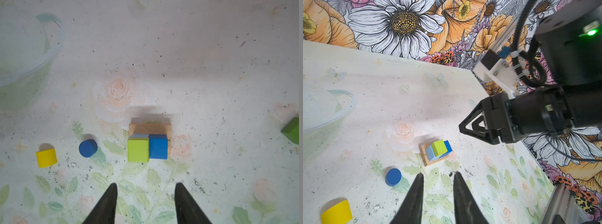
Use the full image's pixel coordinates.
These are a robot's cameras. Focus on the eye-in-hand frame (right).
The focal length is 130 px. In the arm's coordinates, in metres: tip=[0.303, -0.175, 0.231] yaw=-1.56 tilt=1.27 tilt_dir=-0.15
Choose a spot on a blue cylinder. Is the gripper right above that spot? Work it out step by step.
Blue cylinder: at (393, 177)
Going straight down, the gripper lands at: (383, 217)
Error right in the image ≈ -0.001 m
Error up in the image ≈ 0.060 m
Image right, in the arm's axes = (cos(yaw), sin(yaw)) = (cos(-1.56), sin(-1.56)) = (0.011, -1.000)
Image up, in the arm's axes = (-sin(yaw), cos(yaw)) = (1.000, 0.011)
Move = error right × image right + error up × image up = -0.001 × (0.011, -1.000) + 0.060 × (1.000, 0.011) = (0.060, 0.002) m
Goal = tip + move = (0.303, -0.175) + (0.060, 0.002) = (0.363, -0.173) m
Length of the move = √(0.060² + 0.002²) = 0.060 m
Lined up (within 0.02 m)? 0.060 ≥ 0.02, so no
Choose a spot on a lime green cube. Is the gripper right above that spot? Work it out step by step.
Lime green cube: at (439, 148)
Going straight down, the gripper lands at: (383, 217)
Error right in the image ≈ 0.083 m
Error up in the image ≈ 0.118 m
Image right, in the arm's axes = (cos(yaw), sin(yaw)) = (cos(-1.56), sin(-1.56)) = (0.011, -1.000)
Image up, in the arm's axes = (-sin(yaw), cos(yaw)) = (1.000, 0.011)
Move = error right × image right + error up × image up = 0.083 × (0.011, -1.000) + 0.118 × (1.000, 0.011) = (0.119, -0.082) m
Goal = tip + move = (0.303, -0.175) + (0.119, -0.082) = (0.422, -0.257) m
Length of the move = √(0.119² + (-0.082)²) = 0.145 m
Lined up (within 0.02 m)? 0.145 ≥ 0.02, so no
